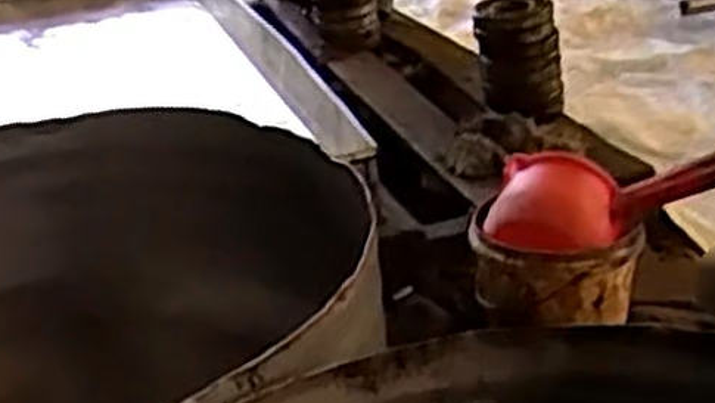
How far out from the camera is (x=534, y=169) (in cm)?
117.9

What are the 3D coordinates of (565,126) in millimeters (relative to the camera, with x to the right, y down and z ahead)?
(295, -107, 1571)

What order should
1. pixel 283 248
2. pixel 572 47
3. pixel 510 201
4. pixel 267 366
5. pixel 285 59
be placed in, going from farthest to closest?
pixel 572 47 → pixel 285 59 → pixel 510 201 → pixel 283 248 → pixel 267 366

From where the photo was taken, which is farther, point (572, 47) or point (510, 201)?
point (572, 47)

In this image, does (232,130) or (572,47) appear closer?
(232,130)

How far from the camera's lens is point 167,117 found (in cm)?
114.8

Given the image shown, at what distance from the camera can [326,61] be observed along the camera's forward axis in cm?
201.2

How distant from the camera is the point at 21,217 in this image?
1.158 meters

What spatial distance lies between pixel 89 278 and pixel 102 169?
0.393 ft

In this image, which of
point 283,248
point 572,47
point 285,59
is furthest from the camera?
point 572,47

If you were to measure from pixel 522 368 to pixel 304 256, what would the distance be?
1.239 ft

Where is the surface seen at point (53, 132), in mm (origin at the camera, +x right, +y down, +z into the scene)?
(-328, -75, 1156)

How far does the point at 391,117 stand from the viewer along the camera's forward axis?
173.9 centimetres

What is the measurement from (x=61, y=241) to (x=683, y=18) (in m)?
1.465

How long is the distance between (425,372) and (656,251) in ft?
2.722

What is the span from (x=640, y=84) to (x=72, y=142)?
1.270 meters

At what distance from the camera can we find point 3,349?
3.685ft

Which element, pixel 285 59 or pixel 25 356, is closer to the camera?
pixel 25 356

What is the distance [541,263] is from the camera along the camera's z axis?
112.9cm

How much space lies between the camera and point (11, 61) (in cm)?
239.1

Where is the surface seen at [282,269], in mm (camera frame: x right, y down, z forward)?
(-74, 67, 1065)

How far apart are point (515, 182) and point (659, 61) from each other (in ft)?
3.325

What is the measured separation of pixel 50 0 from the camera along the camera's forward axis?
2629 mm
